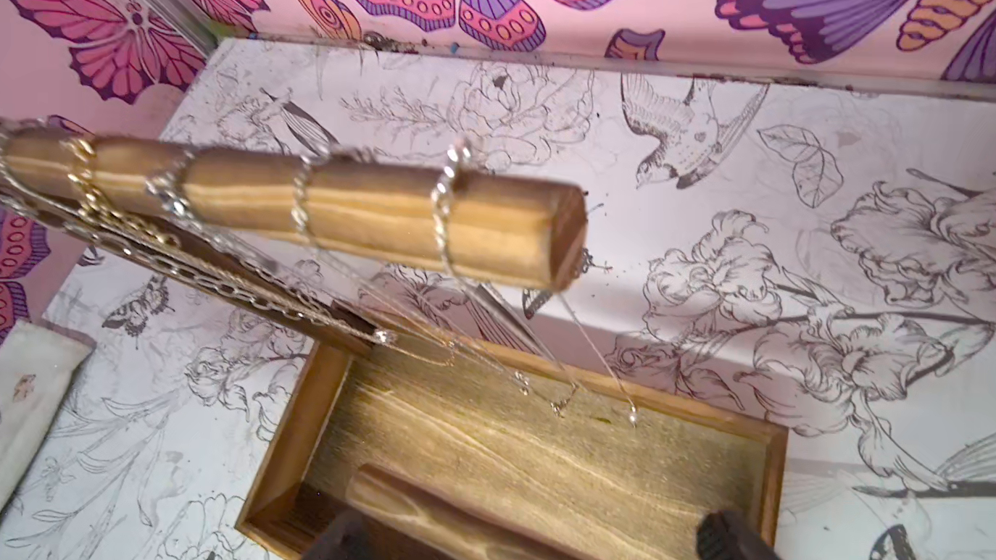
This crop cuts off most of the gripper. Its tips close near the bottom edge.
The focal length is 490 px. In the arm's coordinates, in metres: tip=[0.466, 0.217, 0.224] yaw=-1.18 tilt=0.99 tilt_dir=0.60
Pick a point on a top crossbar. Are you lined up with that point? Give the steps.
Top crossbar: pixel (318, 205)
Spot straight below the gripper: (651, 545)
Offset right in the picture: about -0.029 m
Offset up in the picture: about 0.051 m
Picture right, in the arm's axes = (cos(yaw), sin(yaw)) = (cos(-1.18), sin(-1.18)) = (0.381, -0.925)
Picture up, in the arm's axes = (-sin(yaw), cos(yaw)) = (0.925, 0.381)
Move = offset right * picture right + offset up * picture up = -0.029 * (0.381, -0.925) + 0.051 * (0.925, 0.381) = (0.036, 0.046) m
New position = tip + move = (0.466, 0.217) + (0.036, 0.046) = (0.502, 0.263) m
Distance to move = sqrt(0.036^2 + 0.046^2) = 0.058 m
Lined up (within 0.02 m)? 0.058 >= 0.02, so no
